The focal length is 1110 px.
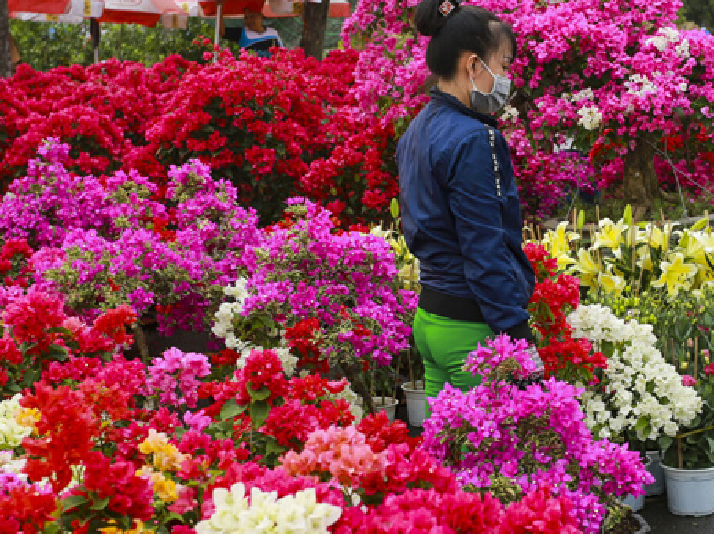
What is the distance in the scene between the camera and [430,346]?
12.3 feet

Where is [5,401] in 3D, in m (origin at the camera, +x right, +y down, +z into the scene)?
(-1.10, 0.42, 3.59)

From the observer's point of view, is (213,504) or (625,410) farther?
(625,410)

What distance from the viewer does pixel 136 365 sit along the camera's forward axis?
3.39 meters

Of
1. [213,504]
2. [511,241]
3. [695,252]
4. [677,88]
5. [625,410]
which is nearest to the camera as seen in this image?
[213,504]

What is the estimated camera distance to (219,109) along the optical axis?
7162mm

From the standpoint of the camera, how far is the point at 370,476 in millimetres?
2351

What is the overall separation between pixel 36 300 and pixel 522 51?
422 centimetres

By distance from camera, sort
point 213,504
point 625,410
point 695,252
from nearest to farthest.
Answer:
point 213,504 < point 625,410 < point 695,252

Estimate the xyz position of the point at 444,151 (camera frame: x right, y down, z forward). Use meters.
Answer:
(0.27, -0.36, 3.44)

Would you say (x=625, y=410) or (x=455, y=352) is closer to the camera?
(x=455, y=352)

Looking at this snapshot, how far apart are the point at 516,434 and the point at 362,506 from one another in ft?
3.34

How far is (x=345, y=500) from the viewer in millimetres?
2304

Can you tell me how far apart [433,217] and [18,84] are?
5689 millimetres

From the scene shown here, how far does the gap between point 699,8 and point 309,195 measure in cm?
3504

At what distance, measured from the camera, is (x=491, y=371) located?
10.8 ft

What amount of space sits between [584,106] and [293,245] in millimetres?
3167

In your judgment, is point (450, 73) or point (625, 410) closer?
point (450, 73)

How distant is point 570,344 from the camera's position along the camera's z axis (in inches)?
159

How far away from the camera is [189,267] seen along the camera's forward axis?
17.3 ft

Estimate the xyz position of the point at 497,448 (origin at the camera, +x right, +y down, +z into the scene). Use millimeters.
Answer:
(414, 534, 3255)

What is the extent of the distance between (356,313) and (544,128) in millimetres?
3264

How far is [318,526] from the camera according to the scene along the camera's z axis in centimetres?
209
